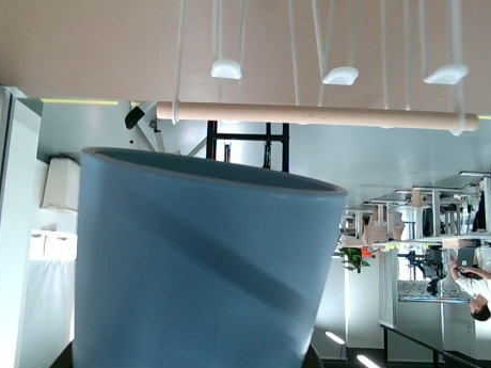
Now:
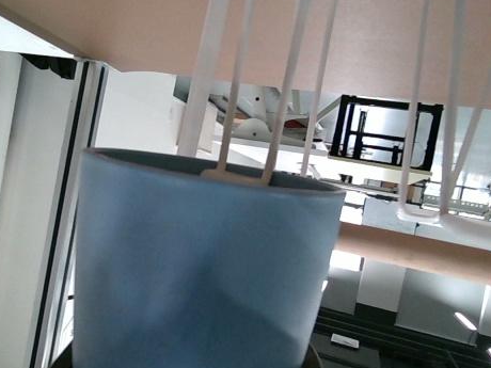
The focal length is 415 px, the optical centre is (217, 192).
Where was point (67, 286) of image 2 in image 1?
out of view
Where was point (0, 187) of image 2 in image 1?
out of view
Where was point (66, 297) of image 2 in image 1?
out of view
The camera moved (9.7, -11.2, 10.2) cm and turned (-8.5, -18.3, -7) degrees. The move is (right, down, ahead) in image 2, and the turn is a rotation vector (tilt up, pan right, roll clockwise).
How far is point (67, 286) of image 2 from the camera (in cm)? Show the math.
Match in image 1: out of view, so can't triangulate
Depth ≈ 73.3 cm
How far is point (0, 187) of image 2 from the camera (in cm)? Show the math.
Match in image 1: out of view, so can't triangulate
Depth ≈ 215.5 cm
